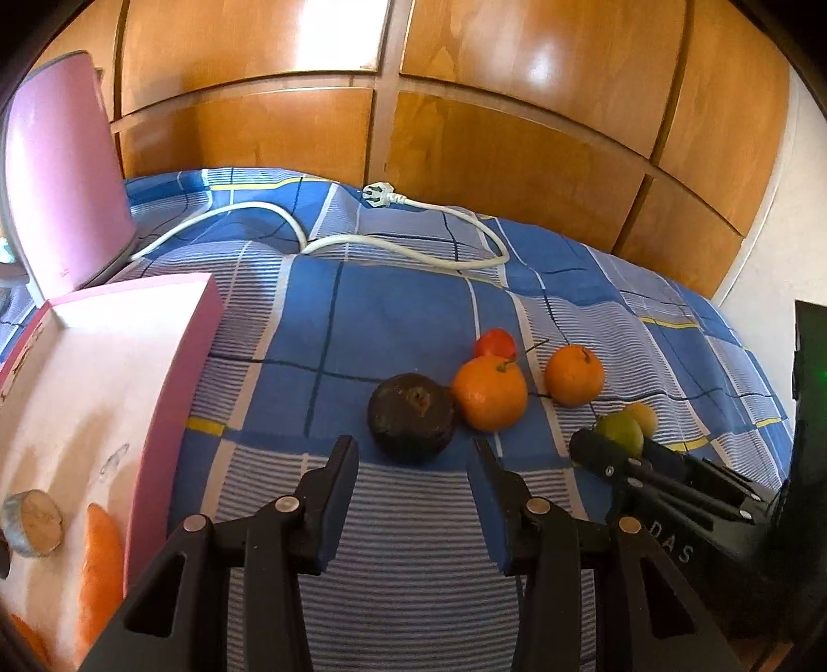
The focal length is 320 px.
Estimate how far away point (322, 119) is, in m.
0.275
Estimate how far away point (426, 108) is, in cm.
27.6
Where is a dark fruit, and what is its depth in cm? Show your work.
Pixel: (411, 416)
Opposite edges: (397, 374), (426, 460)
Apparent size = √((426 − 397)² + (460 − 374)²) = 91 px
True size ≈ 4.1 cm
Distance from the camera = focal length × true size ÷ apparent size = 320 × 4.1 ÷ 91 = 14.4 cm
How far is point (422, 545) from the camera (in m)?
0.113
